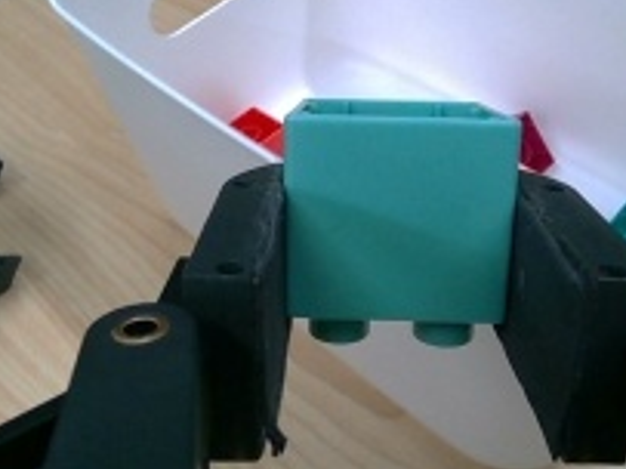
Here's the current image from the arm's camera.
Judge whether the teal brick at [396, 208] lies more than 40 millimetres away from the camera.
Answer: yes
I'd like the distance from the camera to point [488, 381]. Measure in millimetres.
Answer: 198
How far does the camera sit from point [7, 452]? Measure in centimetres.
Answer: 6.8
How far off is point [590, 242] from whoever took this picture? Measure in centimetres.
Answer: 8.3
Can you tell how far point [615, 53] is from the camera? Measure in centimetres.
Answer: 29.3
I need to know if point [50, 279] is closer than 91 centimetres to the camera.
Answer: yes
